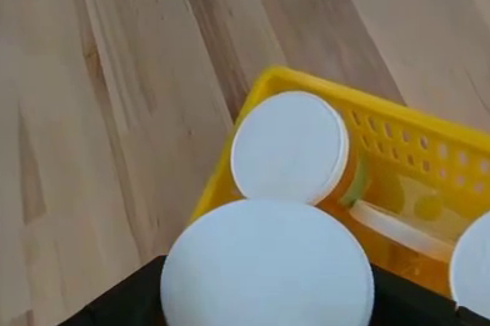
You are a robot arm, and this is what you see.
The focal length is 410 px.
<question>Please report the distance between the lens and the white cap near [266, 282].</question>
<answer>8.4cm.</answer>
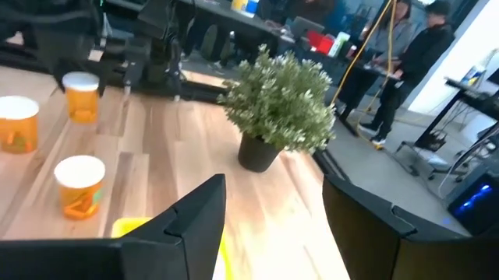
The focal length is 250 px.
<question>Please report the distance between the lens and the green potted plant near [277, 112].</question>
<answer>39.3cm.</answer>
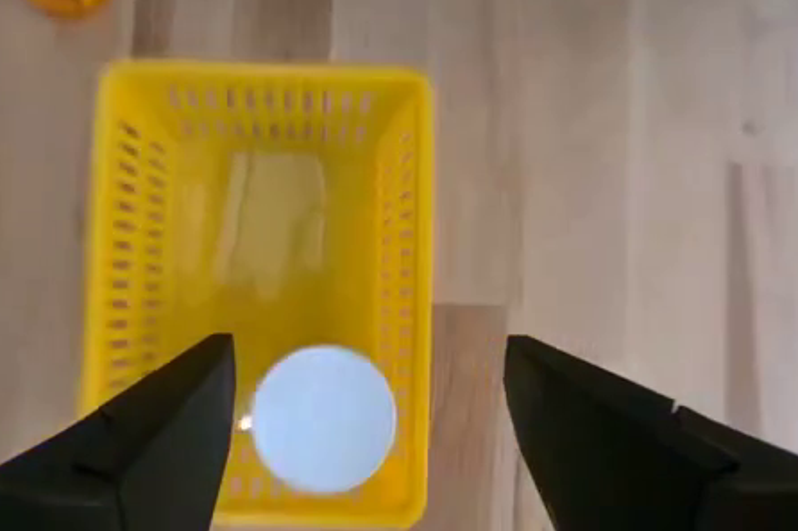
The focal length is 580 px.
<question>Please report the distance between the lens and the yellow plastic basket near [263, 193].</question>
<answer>25.1cm.</answer>
